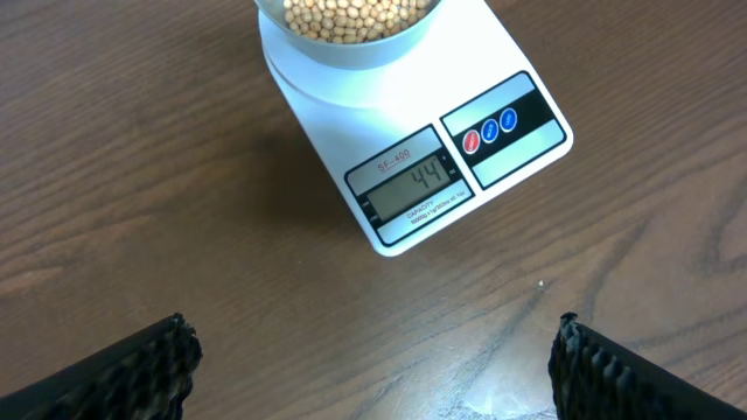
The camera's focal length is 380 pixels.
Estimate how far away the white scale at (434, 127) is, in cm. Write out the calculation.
Real span ≈ 15.0 cm
Edge pixels: (313, 143), (504, 29)
Span in the image = √((504 - 313)² + (143 - 29)²) = 222 px
Distance from the camera = focal length · real span / span in the image = 380 · 15.0 / 222 = 25.7 cm
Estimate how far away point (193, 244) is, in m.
0.26
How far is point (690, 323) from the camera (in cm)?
23.8
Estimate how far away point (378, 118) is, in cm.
24.7
